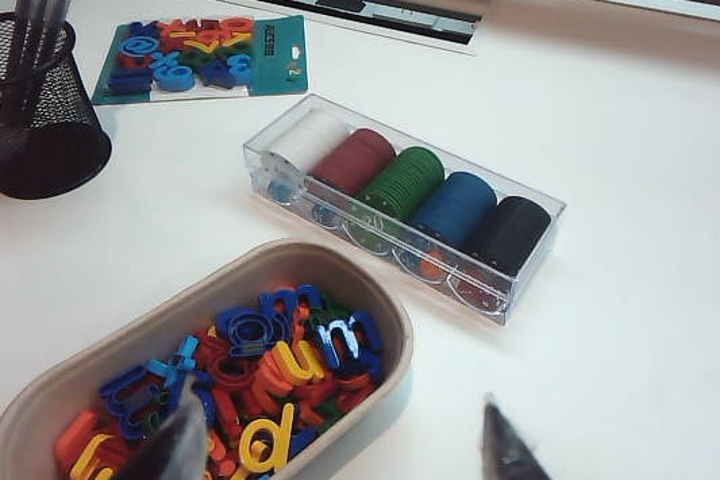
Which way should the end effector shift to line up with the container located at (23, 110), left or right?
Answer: left
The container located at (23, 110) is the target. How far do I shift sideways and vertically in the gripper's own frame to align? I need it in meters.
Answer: left: 0.231, then down: 0.087
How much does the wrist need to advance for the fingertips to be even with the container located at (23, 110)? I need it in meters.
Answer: 0.284
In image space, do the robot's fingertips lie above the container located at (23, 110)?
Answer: no
